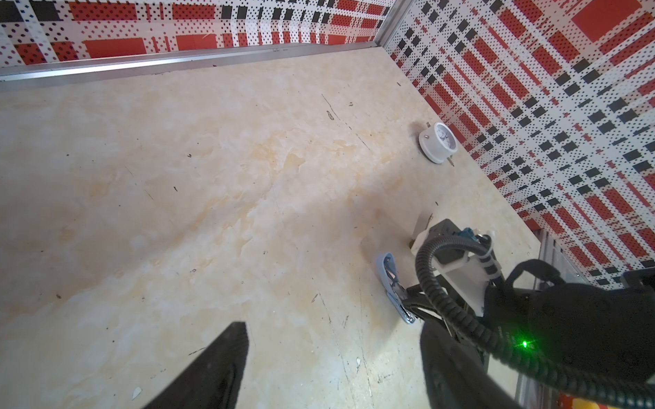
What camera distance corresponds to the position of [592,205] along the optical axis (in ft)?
1.932

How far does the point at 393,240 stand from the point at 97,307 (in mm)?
373

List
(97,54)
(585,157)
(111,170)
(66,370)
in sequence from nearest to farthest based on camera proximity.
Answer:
1. (66,370)
2. (111,170)
3. (97,54)
4. (585,157)

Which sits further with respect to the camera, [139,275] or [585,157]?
[585,157]

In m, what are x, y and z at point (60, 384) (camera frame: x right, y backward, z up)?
(-0.210, -0.191, -0.132)

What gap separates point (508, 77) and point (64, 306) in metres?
0.890

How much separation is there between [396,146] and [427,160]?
93 mm

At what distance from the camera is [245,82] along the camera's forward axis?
0.402 m

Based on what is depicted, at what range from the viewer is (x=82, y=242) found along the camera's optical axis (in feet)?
0.755

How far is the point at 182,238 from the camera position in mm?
267

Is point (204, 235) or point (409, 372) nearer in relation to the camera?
point (204, 235)

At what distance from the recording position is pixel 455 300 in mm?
265

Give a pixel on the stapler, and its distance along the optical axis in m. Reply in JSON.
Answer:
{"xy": [391, 284], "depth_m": 0.350}

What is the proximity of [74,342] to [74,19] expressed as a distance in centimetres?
34.9

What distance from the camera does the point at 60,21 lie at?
0.945 feet

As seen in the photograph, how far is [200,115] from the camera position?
1.114ft

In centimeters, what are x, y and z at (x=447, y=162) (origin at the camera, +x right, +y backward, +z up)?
(30.9, -59.1, 10.1)

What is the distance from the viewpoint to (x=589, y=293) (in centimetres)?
15.1
